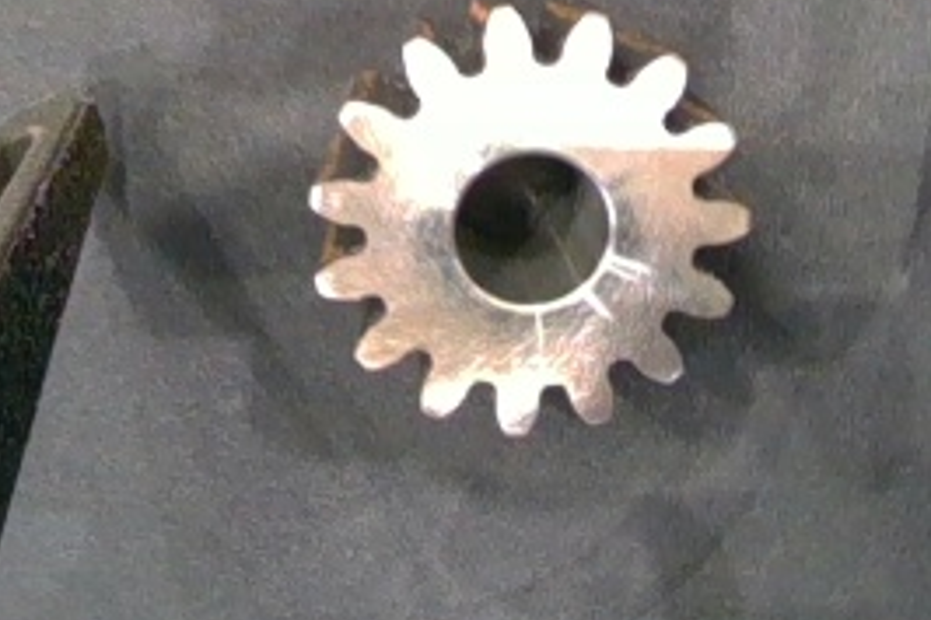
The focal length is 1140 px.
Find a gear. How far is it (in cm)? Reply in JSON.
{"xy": [530, 215], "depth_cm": 12.4}
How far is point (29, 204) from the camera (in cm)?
10.3
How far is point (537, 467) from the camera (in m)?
0.14
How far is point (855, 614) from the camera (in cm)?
14.7
